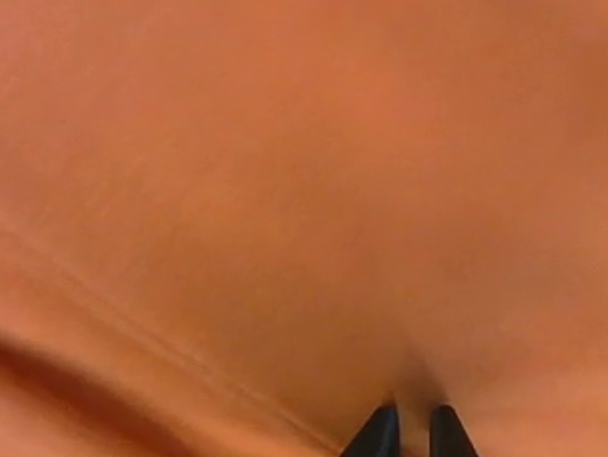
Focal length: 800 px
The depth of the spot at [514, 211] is 12.4 centimeters.
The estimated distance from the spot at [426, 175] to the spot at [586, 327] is 4.1 centimeters.
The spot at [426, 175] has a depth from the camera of 12.2 centimeters.
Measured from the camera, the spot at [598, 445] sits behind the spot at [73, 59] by 2.6 centimeters.
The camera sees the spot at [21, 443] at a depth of 14.8 centimeters.
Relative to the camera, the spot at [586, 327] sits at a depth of 13.2 centimeters.
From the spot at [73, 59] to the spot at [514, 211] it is 6.7 centimeters.
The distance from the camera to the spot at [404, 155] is 12.1 centimeters.
